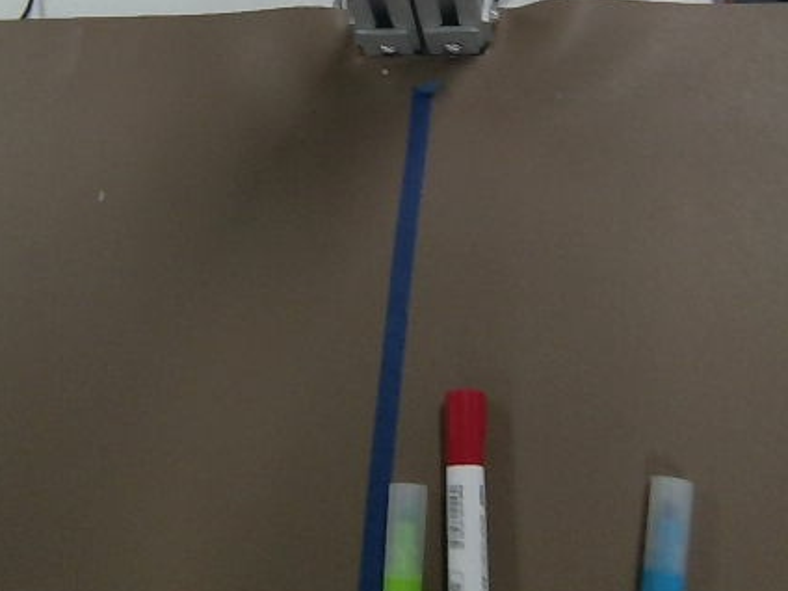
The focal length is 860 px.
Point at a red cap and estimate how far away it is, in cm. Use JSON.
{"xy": [465, 402], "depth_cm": 36.1}
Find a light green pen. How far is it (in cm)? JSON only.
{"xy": [407, 499], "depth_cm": 35.3}
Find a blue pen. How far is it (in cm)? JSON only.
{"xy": [671, 495], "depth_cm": 33.4}
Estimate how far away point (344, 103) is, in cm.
44.1
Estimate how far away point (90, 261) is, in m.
0.430
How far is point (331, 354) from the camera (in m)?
0.387
